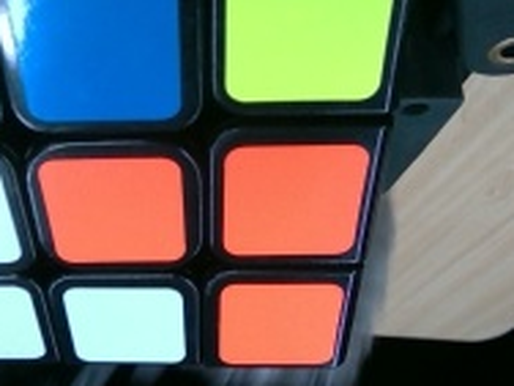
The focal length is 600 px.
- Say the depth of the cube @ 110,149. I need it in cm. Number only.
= 7.6
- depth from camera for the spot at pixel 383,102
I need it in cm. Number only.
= 7.6
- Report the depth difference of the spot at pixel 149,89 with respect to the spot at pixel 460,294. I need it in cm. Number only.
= -46.5
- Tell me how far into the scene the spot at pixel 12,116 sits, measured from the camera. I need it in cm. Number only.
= 7.6
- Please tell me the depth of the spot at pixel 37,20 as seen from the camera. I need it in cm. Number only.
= 6.4
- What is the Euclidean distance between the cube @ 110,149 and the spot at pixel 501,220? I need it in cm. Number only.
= 40.9
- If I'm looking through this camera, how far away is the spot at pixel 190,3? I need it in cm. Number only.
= 6.5
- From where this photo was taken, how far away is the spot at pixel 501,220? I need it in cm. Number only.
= 43.8
